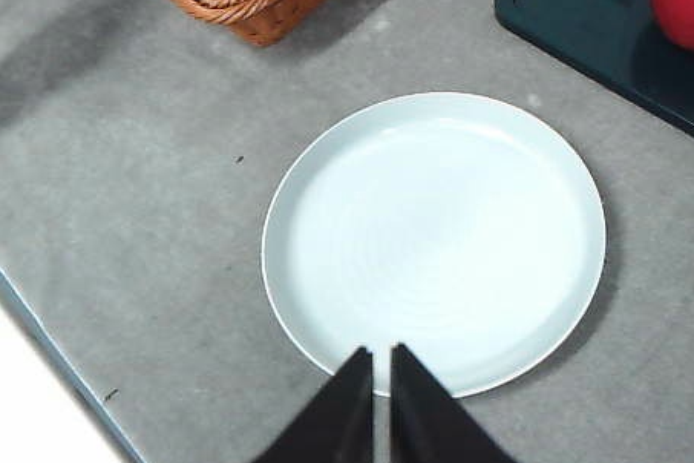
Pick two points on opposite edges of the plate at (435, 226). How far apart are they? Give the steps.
Actual size ≈ 18.4 cm
Opposite edges: (262, 244), (604, 244)
Apparent size = 604 − 262 = 342 px
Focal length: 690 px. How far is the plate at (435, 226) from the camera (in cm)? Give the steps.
Depth = focal length × actual size ÷ apparent size = 690 × 18.4 ÷ 342 = 37.1 cm
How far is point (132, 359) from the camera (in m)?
0.388
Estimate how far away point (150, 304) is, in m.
0.403
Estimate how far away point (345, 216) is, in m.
0.403
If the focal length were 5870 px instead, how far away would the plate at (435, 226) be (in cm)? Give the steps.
Depth = focal length × actual size ÷ apparent size = 5870 × 18.4 ÷ 342 = 315.8 cm
